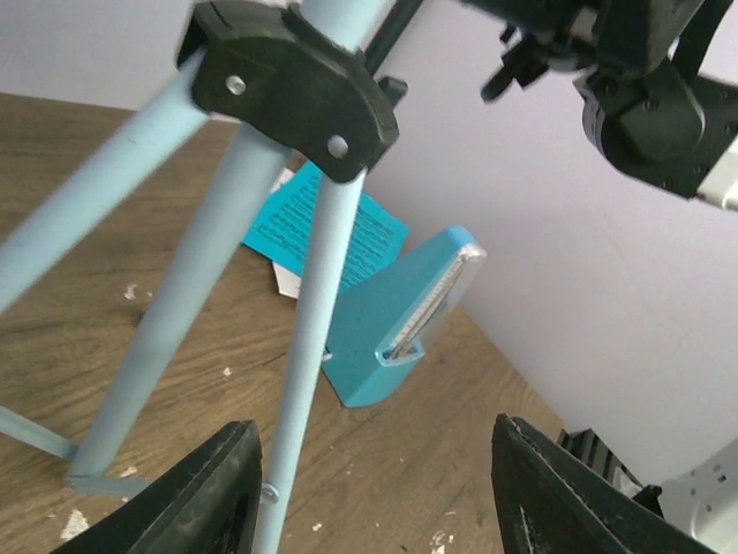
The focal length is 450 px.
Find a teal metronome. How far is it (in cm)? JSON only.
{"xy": [388, 317], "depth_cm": 43.9}
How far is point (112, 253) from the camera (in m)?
0.421
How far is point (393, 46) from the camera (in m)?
0.819
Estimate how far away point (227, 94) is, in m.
0.116
